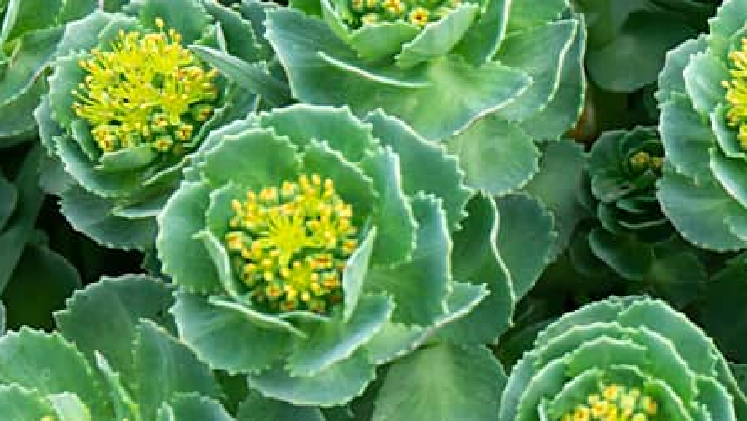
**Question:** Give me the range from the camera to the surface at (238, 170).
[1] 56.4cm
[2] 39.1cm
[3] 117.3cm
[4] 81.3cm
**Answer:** [1]

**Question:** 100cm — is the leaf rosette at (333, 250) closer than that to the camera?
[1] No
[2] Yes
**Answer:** [2]

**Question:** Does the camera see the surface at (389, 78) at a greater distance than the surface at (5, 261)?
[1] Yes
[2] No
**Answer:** [2]

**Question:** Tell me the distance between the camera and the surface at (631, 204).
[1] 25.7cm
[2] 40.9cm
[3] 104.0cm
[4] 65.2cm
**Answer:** [4]

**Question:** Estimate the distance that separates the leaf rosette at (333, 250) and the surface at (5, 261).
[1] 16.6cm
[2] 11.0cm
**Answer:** [1]

